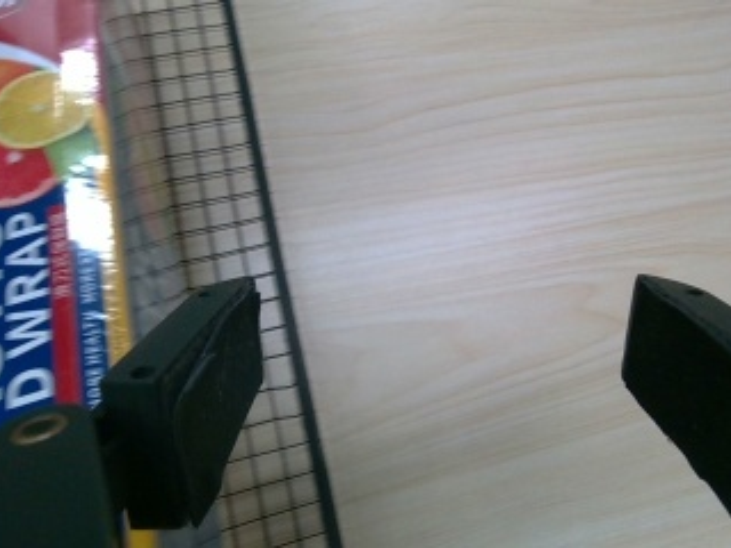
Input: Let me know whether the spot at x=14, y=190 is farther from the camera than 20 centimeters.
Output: no
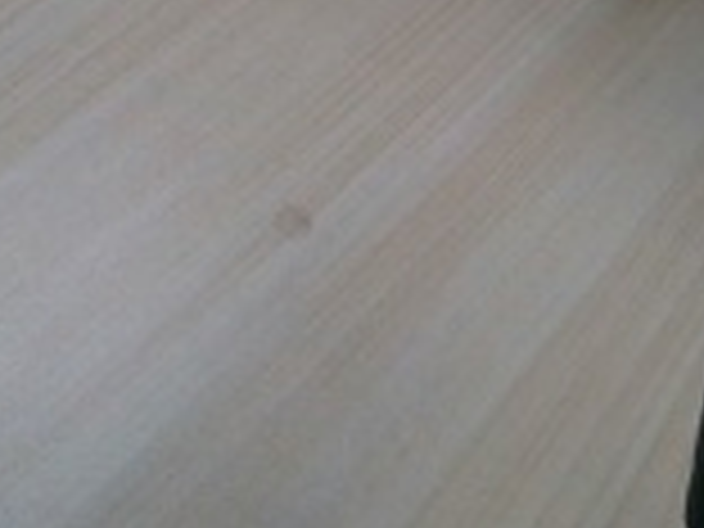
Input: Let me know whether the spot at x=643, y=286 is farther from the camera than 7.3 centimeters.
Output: yes
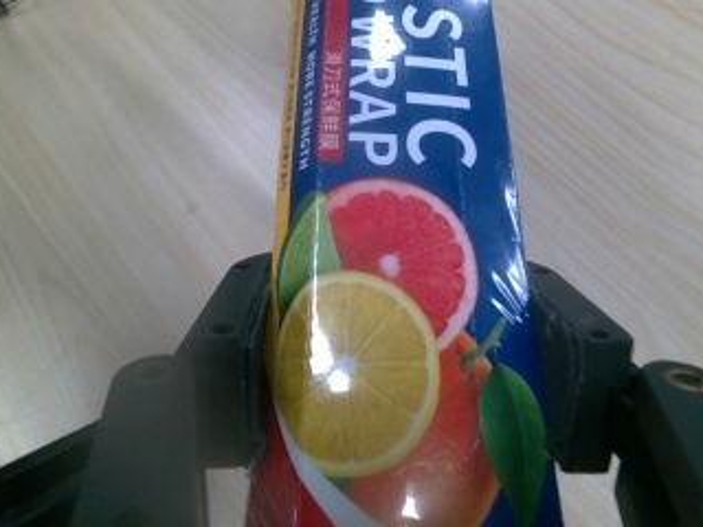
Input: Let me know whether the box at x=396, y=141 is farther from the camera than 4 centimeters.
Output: yes
